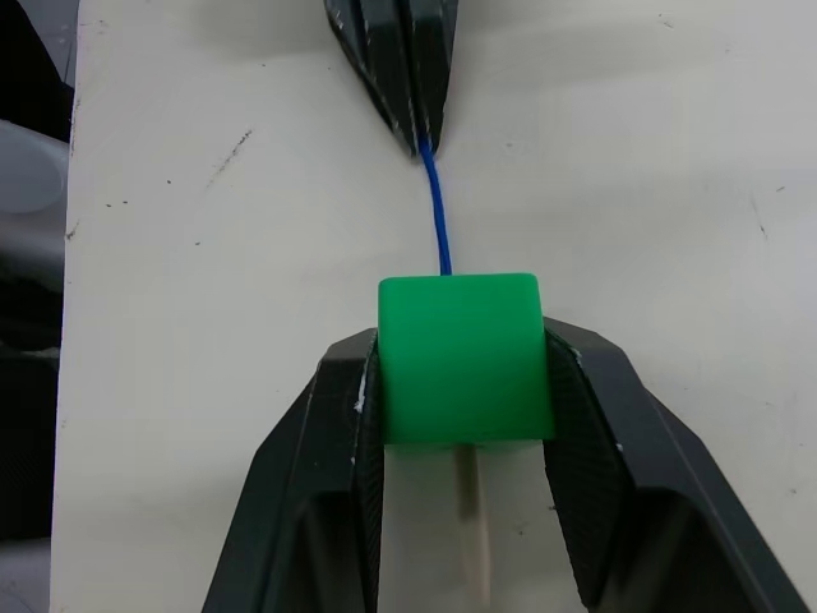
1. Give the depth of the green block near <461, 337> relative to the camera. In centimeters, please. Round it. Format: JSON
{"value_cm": 8}
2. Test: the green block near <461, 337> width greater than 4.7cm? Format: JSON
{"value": false}
